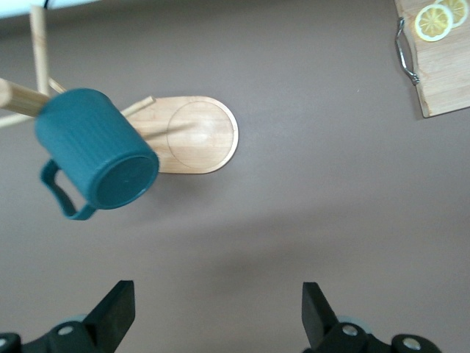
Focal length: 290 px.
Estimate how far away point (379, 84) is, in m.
0.492
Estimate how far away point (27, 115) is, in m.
0.256
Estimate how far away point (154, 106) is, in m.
0.498
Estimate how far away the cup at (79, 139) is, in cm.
26.5
